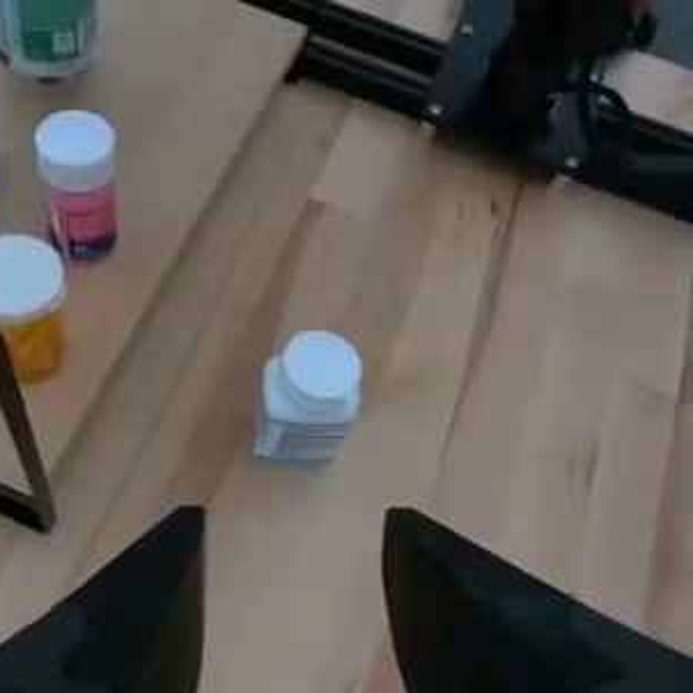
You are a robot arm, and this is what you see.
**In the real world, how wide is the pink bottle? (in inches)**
About 1.3 in

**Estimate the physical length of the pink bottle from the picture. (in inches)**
About 3.2 in

